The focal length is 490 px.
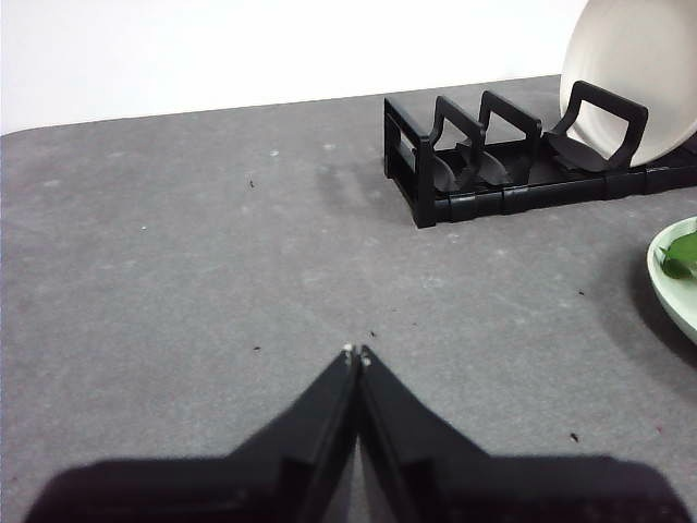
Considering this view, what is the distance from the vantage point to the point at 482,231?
0.414 m

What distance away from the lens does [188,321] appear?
33.4 cm

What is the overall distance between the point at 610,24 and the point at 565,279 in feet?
0.994

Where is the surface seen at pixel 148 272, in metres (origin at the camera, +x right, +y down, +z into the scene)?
(-0.161, 0.008, 0.384)

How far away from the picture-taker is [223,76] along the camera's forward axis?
714mm

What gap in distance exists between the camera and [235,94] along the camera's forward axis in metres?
0.730

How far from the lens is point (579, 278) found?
1.165ft

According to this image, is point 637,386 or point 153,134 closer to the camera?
point 637,386

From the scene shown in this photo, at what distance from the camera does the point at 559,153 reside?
0.500 metres

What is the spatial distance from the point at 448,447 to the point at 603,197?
0.432 m

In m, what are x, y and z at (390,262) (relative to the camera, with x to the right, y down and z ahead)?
(0.026, 0.000, 0.384)

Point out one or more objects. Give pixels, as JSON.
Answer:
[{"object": "rack", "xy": [502, 163]}]

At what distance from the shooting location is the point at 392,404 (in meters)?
0.095

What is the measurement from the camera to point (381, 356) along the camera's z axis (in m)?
0.300

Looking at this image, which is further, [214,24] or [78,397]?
[214,24]

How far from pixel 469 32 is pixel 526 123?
1.356 ft

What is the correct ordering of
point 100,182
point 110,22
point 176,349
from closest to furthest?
point 176,349 < point 100,182 < point 110,22

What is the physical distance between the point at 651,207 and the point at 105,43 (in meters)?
0.676
